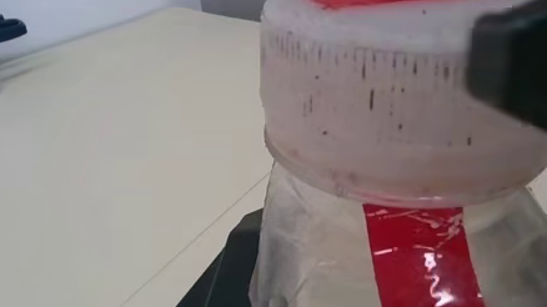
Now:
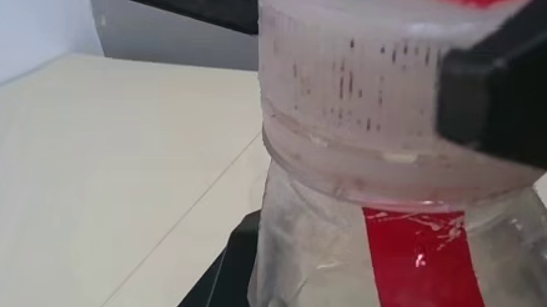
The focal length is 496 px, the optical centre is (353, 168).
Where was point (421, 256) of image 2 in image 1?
moved
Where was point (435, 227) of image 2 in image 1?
moved
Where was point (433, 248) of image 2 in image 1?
moved
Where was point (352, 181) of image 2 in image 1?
moved
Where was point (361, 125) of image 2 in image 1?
moved
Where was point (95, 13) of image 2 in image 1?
out of view
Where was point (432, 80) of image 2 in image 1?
moved
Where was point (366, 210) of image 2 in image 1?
moved
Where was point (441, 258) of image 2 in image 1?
moved
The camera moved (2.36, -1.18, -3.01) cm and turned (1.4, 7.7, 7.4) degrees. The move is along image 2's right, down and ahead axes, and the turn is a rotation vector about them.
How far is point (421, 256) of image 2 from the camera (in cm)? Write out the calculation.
Same point in image 1: it moved, so can't triangulate
Depth by eye ≈ 5.8 cm
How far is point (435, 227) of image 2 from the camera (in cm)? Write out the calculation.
Same point in image 1: it moved, so can't triangulate
Depth by eye ≈ 5.8 cm
